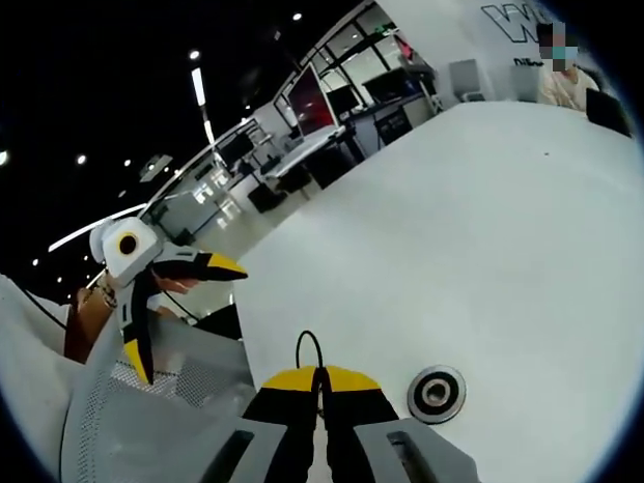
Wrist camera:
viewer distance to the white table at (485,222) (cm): 20.9
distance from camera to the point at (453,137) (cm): 44.4
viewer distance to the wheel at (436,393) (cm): 10.3
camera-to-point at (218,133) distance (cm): 417.0
